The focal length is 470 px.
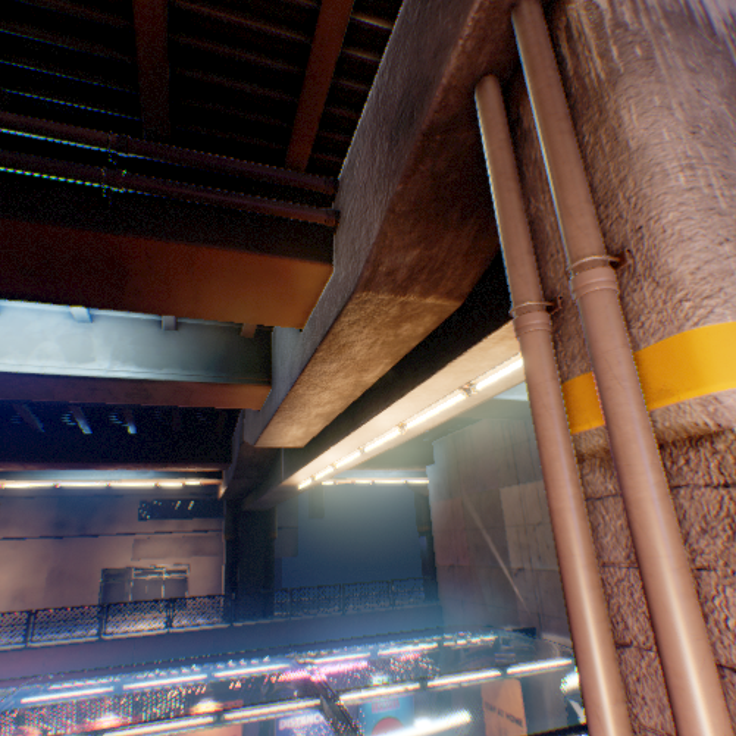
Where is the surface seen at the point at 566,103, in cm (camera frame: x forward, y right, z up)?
(322, 134, 178)

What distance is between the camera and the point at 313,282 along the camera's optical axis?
6.95 metres

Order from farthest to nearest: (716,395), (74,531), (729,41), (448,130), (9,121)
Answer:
(74,531) → (9,121) → (448,130) → (729,41) → (716,395)

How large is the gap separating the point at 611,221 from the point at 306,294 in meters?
5.07

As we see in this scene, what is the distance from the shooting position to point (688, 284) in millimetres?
2379

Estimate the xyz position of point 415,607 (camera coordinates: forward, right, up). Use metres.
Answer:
(22.41, 2.23, -11.47)

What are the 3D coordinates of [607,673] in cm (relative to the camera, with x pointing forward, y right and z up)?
(239, 121, -155)

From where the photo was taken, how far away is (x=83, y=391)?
10.9 metres

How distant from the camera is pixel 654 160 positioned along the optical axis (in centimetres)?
263

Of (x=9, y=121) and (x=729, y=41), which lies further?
(x=9, y=121)

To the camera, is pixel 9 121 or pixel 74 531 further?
pixel 74 531

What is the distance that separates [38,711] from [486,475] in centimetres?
1702

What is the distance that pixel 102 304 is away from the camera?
283 inches

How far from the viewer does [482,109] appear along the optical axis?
3755 millimetres

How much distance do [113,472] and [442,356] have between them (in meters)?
23.3

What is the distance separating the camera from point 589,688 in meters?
2.40

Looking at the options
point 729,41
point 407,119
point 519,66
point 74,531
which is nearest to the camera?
point 729,41

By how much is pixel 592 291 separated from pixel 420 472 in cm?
2846

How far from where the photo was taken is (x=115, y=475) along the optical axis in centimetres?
2406

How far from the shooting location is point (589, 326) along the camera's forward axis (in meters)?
2.57

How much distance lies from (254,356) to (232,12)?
24.3 ft

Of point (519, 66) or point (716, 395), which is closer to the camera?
point (716, 395)

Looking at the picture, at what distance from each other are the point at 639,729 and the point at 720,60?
3946 millimetres
